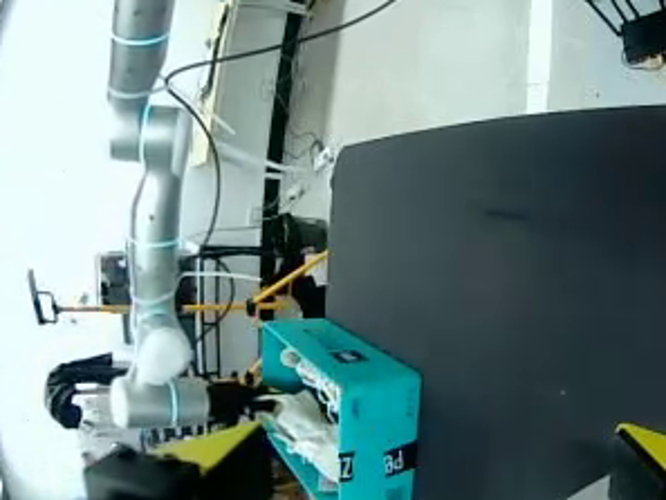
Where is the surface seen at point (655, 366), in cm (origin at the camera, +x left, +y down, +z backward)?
(-33.3, 12.3, -39.9)

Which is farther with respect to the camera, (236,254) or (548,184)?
(236,254)

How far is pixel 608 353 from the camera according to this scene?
17.91 inches

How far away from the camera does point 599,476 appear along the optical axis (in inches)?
17.72

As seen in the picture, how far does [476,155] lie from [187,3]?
3.41 metres

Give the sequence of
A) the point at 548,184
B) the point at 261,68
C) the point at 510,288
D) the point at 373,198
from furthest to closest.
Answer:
the point at 261,68 > the point at 373,198 > the point at 510,288 > the point at 548,184

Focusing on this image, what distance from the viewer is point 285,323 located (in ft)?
3.44

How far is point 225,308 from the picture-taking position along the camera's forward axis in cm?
293.5

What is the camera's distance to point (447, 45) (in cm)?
190.6

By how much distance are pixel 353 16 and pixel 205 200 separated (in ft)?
5.55

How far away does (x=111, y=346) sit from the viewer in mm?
3255

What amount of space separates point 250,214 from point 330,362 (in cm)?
295.2

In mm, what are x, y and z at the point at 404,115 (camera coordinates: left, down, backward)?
(-330, -651, -2199)

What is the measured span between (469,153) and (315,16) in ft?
10.37

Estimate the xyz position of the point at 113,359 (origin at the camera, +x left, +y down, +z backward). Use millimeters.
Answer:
(1441, 670, -2750)

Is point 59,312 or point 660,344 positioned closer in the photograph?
point 660,344

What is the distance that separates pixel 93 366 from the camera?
260.2 cm

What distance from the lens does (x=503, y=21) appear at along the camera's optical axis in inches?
62.99

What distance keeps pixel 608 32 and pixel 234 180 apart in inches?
114.51

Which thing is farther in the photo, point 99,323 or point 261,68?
point 261,68

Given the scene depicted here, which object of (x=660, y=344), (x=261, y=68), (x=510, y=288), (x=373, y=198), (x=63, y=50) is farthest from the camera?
(x=261, y=68)

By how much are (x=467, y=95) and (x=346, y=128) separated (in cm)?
106.5

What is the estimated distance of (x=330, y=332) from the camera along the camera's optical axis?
3.282 ft
